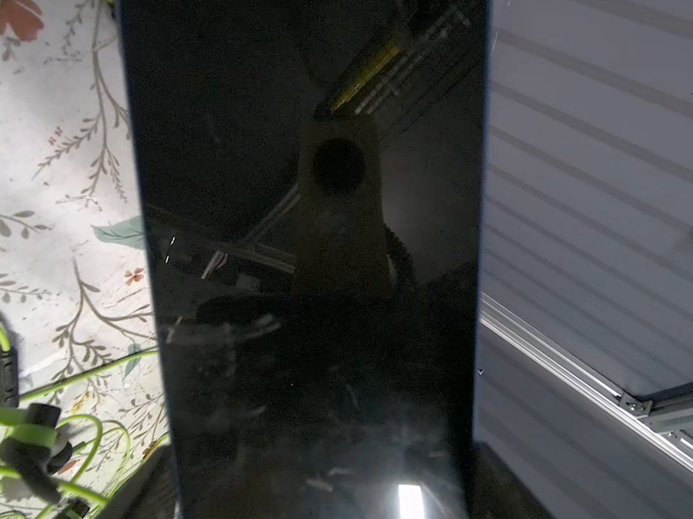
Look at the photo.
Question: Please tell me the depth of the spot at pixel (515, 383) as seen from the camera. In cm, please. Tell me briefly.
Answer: About 74.8 cm from the camera.

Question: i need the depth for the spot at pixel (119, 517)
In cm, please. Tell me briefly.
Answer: The spot at pixel (119, 517) sits about 7.0 cm away.

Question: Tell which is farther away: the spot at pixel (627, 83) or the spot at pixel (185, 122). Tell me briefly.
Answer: The spot at pixel (627, 83), by depth.

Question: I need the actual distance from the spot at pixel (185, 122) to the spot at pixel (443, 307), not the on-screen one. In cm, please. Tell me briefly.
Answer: The distance is about 5.9 cm.

